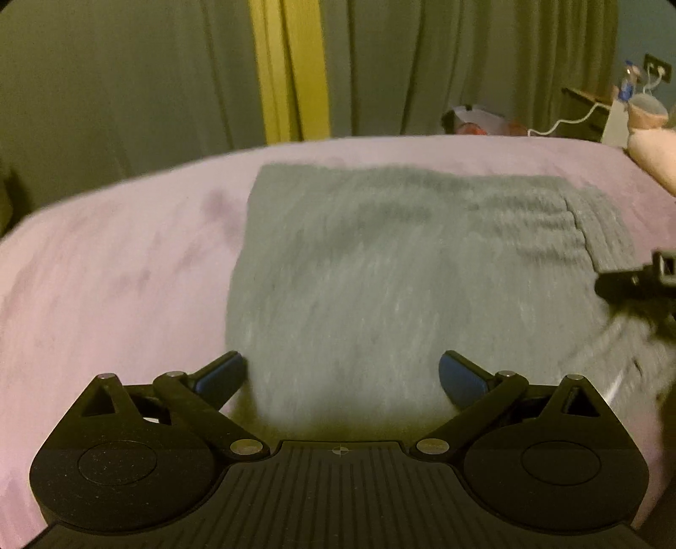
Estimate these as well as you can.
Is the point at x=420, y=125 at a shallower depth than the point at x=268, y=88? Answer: No.
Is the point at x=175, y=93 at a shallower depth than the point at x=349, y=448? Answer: No.
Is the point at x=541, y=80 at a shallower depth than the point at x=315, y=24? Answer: No.
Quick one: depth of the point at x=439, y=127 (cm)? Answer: 113.0
